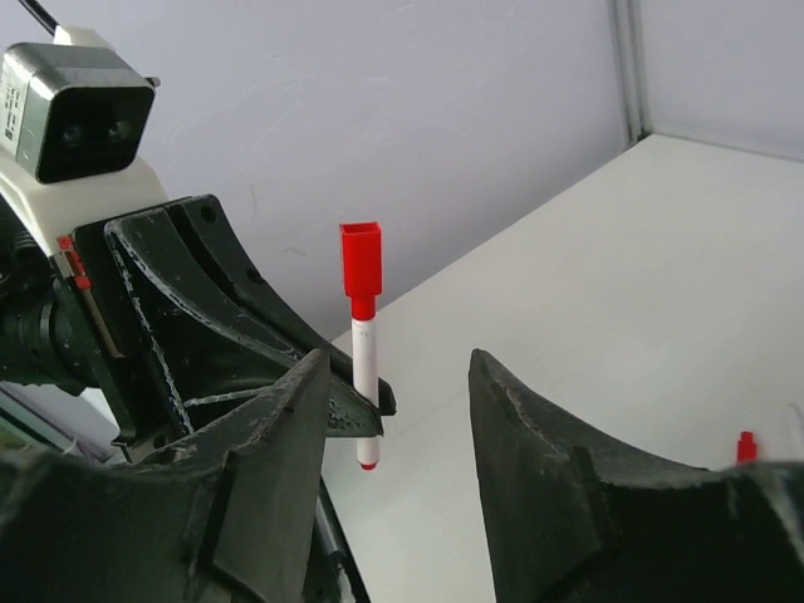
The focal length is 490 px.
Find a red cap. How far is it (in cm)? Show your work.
Pixel: (361, 239)
Edge pixels: (361, 222), (361, 319)
Apparent size = 319 − 222 = 97 px
Actual size ≈ 3.4 cm
Depth = focal length × actual size ÷ apparent size = 490 × 3.4 ÷ 97 = 17.2 cm
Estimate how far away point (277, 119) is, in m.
0.625
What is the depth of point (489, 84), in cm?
71.6
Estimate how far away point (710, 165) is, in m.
0.681
